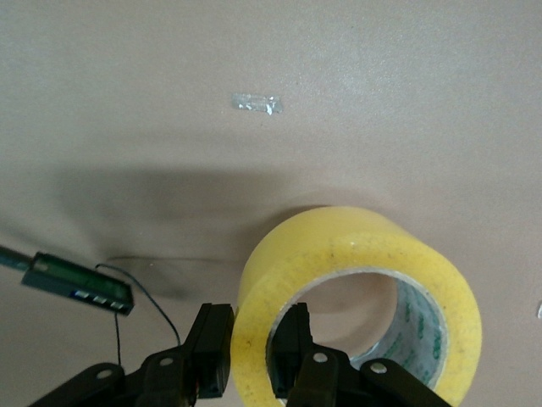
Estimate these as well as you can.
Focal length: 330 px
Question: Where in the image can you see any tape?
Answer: column 355, row 253

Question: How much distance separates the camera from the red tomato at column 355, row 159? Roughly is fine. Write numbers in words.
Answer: red tomato not found

